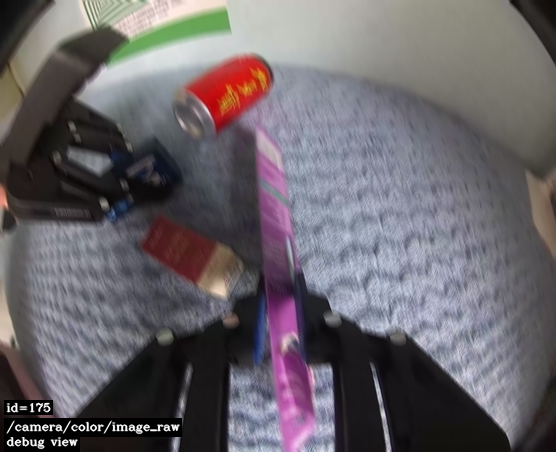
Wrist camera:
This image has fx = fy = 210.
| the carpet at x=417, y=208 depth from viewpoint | 15.4 centimetres. |
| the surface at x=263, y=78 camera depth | 19.4 centimetres. |
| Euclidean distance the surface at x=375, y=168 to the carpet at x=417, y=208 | 5.2 centimetres. |
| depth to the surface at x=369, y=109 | 21.1 centimetres. |
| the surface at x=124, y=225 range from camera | 16.9 centimetres. |
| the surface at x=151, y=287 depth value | 14.3 centimetres. |
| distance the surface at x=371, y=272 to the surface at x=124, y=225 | 22.2 centimetres. |
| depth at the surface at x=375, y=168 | 17.4 centimetres. |
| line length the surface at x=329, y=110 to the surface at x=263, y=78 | 8.3 centimetres. |
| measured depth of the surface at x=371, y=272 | 13.7 centimetres. |
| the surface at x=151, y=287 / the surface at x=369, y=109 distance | 29.0 centimetres. |
